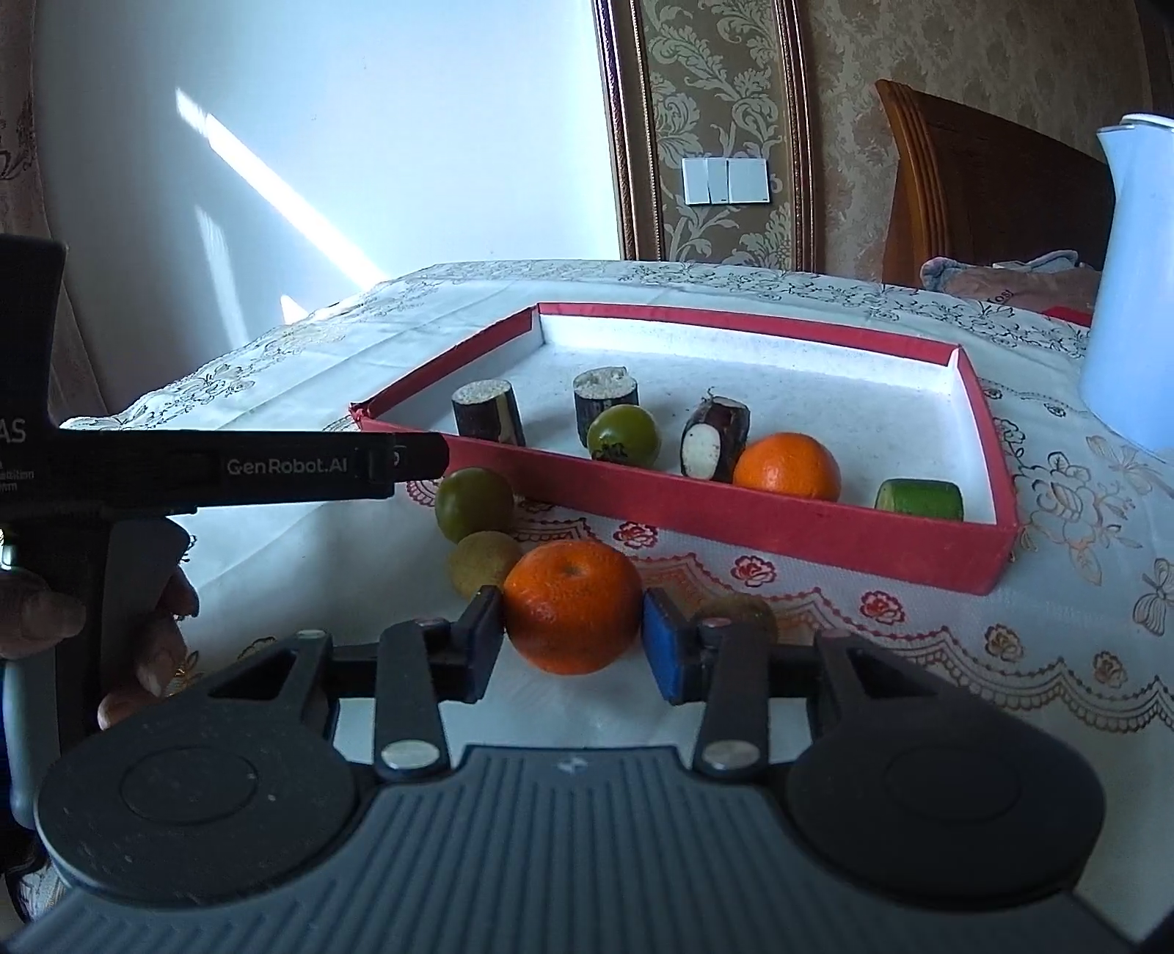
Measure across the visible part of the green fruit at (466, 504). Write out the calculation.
Physical span ≈ 3.5 cm
Edge pixels: (434, 511), (514, 495)
Apparent span = sqrt((514 - 434)^2 + (511 - 495)^2) = 82 px
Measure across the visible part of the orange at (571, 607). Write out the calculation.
Physical span ≈ 3.5 cm
Edge pixels: (571, 540), (571, 674)
Apparent span = 674 - 540 = 134 px
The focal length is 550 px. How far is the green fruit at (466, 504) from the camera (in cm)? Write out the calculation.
Distance from the camera = focal length * physical span / apparent span = 550 * 3.5 / 82 = 23.5 cm
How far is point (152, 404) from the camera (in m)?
0.490
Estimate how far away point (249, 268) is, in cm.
89.7
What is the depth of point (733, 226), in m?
0.941
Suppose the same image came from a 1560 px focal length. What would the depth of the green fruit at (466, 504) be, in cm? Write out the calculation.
Distance from the camera = focal length * physical span / apparent span = 1560 * 3.5 / 82 = 66.6 cm
